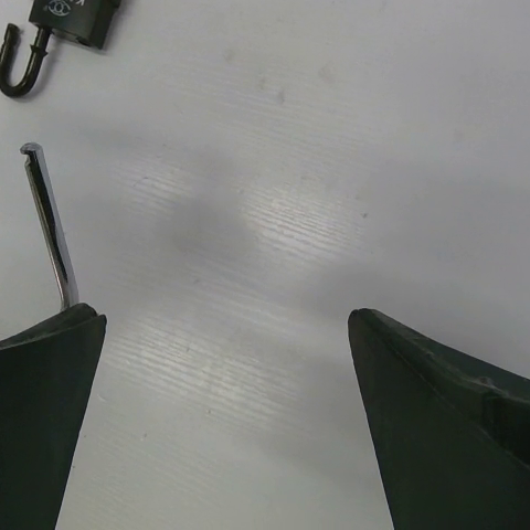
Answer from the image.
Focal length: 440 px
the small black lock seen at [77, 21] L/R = left
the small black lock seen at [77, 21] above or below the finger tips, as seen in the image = above
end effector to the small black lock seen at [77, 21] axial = 22.9 cm
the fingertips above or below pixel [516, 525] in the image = above
